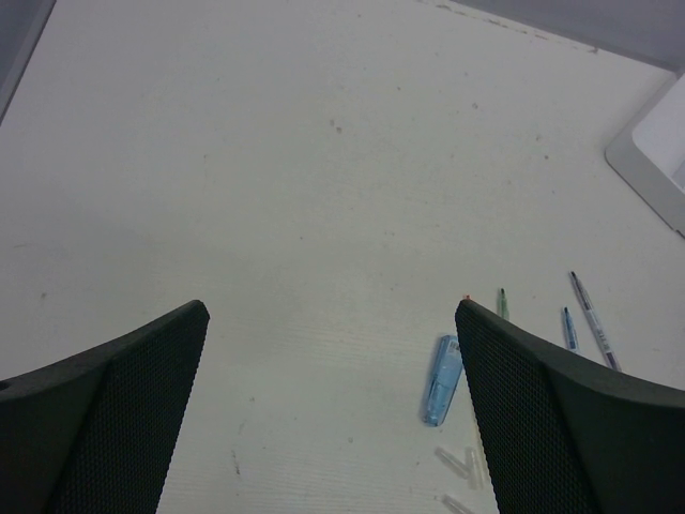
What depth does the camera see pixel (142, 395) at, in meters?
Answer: roughly 0.101 meters
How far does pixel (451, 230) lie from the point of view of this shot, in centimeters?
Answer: roughly 44.8 centimeters
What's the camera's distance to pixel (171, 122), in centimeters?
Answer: roughly 41.1 centimeters
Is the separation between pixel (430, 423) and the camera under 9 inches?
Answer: nope
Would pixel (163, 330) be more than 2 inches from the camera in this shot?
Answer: yep
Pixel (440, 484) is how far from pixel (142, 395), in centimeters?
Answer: roughly 34.4 centimeters
